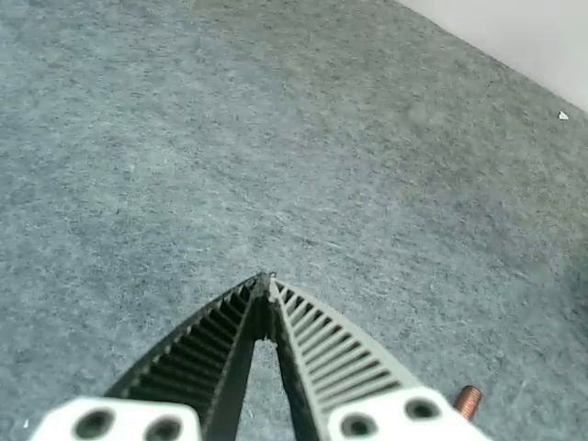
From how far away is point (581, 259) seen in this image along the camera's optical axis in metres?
0.294

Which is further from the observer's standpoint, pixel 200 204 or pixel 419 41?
pixel 419 41

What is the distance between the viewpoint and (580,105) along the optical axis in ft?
1.315

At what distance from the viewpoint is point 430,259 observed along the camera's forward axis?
0.856ft

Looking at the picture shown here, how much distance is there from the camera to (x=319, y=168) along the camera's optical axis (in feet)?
0.917

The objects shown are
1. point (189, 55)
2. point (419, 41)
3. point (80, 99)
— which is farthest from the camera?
point (419, 41)

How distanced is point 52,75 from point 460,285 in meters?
0.291

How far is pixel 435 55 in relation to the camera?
39.0 centimetres

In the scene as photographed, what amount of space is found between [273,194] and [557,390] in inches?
7.80

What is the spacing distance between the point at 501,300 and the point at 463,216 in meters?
0.062

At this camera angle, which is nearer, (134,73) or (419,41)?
(134,73)

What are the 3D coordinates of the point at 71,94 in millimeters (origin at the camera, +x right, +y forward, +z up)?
(-142, 264, 80)

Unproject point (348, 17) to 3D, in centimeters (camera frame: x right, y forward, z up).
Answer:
(5.1, 38.9, 18.9)

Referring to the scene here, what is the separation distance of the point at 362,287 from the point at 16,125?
0.223 m

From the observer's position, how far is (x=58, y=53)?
28.0 centimetres

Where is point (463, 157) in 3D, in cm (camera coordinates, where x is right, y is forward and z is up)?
(13.1, 32.1, 4.8)

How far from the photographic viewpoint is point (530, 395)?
0.747 feet

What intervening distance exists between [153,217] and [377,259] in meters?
0.132

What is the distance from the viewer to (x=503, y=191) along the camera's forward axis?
1.021ft

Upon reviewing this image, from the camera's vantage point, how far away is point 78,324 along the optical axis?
19.3cm

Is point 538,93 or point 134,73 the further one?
point 538,93

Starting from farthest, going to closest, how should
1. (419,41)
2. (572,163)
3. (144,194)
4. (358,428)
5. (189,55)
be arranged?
(419,41) → (572,163) → (189,55) → (144,194) → (358,428)

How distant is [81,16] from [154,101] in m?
0.099
